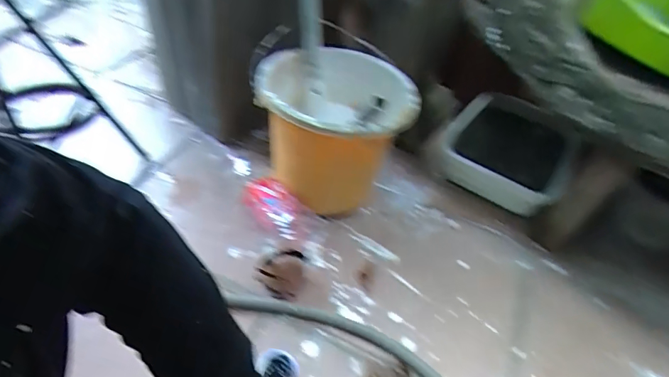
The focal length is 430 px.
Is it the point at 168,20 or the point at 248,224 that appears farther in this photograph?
the point at 168,20

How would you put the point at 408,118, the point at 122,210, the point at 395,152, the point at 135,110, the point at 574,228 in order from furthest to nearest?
1. the point at 135,110
2. the point at 395,152
3. the point at 574,228
4. the point at 408,118
5. the point at 122,210

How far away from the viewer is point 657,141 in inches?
27.78

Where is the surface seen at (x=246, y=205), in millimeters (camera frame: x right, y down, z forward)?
(-174, 34, 847)

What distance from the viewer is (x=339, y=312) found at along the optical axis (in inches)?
29.51

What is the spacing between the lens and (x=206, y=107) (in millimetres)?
1056

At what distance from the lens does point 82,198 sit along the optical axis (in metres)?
0.280

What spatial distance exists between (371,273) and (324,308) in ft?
0.392

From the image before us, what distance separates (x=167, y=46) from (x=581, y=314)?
1079 mm

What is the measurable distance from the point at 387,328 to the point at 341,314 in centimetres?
8.1

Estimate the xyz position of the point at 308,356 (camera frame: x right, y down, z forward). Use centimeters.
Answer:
(-4.1, 26.7, 68.3)

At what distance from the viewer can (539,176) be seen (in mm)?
1214

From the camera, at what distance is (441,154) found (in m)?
1.017

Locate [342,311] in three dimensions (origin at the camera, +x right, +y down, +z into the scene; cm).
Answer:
(1.4, 21.6, 75.2)

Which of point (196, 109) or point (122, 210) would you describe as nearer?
point (122, 210)

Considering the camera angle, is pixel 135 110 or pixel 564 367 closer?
pixel 564 367

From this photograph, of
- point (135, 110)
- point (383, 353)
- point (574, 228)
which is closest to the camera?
point (383, 353)

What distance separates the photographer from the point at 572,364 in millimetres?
728

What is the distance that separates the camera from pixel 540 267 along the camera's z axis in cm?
88.3

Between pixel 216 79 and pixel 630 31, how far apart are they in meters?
0.954

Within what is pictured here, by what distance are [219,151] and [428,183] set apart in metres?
0.500

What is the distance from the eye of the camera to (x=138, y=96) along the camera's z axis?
1222 millimetres

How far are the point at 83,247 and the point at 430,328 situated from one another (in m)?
0.587
